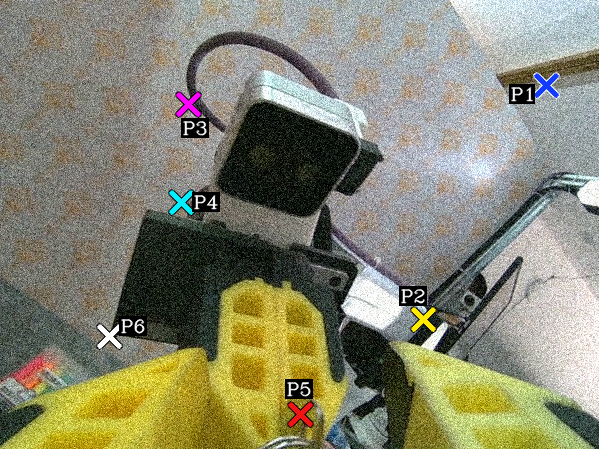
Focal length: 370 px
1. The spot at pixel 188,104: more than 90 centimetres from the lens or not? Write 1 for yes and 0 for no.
0
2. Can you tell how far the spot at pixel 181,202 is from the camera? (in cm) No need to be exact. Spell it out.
Seventy-one centimetres.
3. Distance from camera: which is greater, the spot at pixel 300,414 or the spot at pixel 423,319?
The spot at pixel 423,319.
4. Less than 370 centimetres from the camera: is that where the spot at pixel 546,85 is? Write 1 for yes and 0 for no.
1
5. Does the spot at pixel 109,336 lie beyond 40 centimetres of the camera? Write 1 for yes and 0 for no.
1
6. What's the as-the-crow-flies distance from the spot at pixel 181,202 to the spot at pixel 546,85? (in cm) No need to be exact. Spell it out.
One hundred fifty-six centimetres.
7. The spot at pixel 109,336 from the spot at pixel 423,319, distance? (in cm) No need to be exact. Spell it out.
Sixty-two centimetres.
